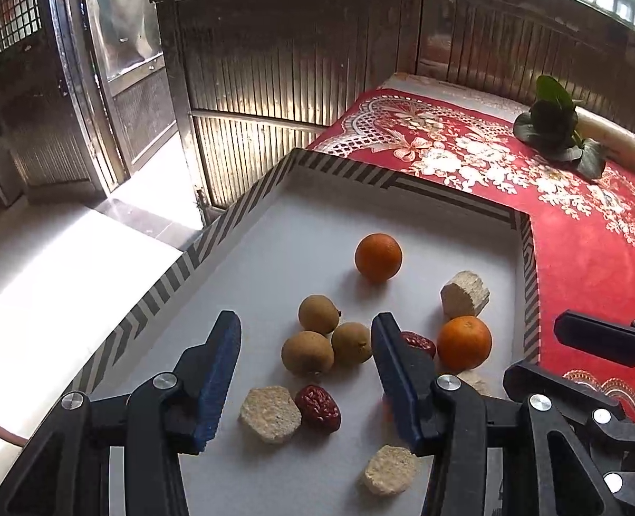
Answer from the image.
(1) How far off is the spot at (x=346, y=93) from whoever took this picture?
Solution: 77.3 cm
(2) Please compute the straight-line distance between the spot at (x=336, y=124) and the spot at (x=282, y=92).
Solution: 52.0 cm
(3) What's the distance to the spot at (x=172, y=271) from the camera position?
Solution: 19.1 cm
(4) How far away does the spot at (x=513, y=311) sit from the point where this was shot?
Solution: 21.0 cm
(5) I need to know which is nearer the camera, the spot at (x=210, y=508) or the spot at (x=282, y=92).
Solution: the spot at (x=210, y=508)
